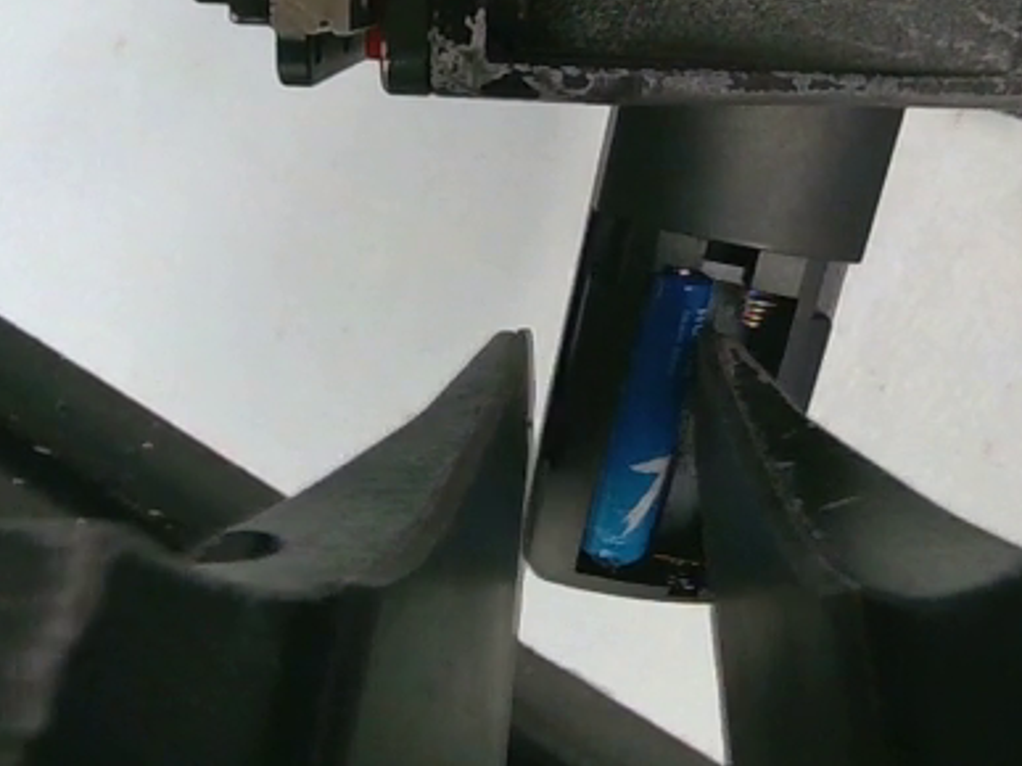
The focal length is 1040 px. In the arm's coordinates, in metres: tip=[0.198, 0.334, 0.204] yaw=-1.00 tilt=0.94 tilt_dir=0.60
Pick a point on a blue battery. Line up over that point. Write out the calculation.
Blue battery: at (648, 431)
Spot straight below the gripper: (610, 355)
Error right in the image ≈ 0.007 m
Error up in the image ≈ -0.010 m
Image right, in the arm's axes = (cos(yaw), sin(yaw)) = (cos(-1.00), sin(-1.00)) = (0.540, -0.841)
Image up, in the arm's axes = (-sin(yaw), cos(yaw)) = (0.841, 0.540)
Move = error right * image right + error up * image up = 0.007 * (0.540, -0.841) + (-0.010) * (0.841, 0.540) = (-0.005, -0.011) m
New position = tip + move = (0.198, 0.334) + (-0.005, -0.011) = (0.193, 0.323) m
Length of the move = sqrt((-0.005)^2 + (-0.011)^2) = 0.012 m
Lined up before the move (within 0.02 m)? 0.012 < 0.02, so yes
